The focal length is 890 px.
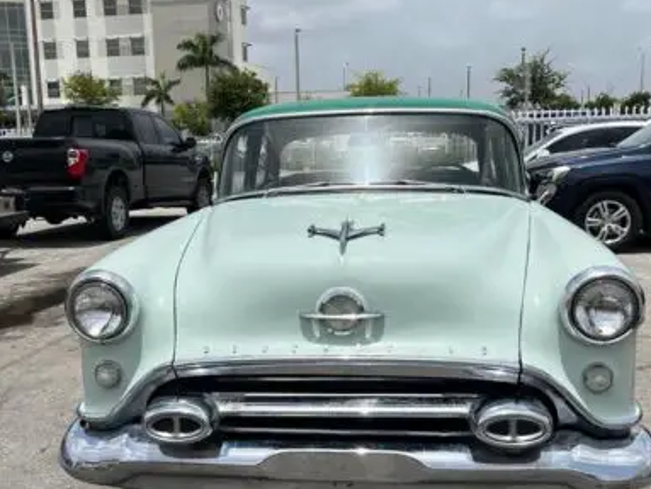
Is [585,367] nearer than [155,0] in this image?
Yes

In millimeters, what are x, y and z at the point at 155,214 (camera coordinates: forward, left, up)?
(17214, 3288, 570)

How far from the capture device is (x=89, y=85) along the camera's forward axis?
65.7m

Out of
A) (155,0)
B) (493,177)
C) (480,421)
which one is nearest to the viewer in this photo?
(480,421)

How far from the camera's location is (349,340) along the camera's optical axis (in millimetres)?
3053

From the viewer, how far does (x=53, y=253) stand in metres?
11.7

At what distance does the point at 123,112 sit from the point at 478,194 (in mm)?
10183

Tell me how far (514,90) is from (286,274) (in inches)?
1818

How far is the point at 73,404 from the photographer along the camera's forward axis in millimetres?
5177

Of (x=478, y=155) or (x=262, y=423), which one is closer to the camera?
(x=262, y=423)

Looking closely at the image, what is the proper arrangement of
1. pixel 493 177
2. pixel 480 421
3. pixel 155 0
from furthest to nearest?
pixel 155 0
pixel 493 177
pixel 480 421

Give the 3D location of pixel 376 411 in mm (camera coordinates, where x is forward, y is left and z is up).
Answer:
(2952, -171, -561)

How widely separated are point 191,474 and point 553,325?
1356 millimetres

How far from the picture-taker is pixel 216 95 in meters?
64.3

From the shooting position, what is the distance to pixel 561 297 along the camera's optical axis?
10.1ft

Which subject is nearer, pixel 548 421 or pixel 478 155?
pixel 548 421

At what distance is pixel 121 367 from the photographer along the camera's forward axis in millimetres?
3207

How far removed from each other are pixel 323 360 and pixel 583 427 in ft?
3.04

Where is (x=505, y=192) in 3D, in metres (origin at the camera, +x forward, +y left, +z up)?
(4.44, -0.89, 0.25)

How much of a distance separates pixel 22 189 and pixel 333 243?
373 inches

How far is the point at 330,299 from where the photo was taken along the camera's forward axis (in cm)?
309

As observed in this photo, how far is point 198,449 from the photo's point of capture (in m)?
3.05

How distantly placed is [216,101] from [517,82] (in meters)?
24.8
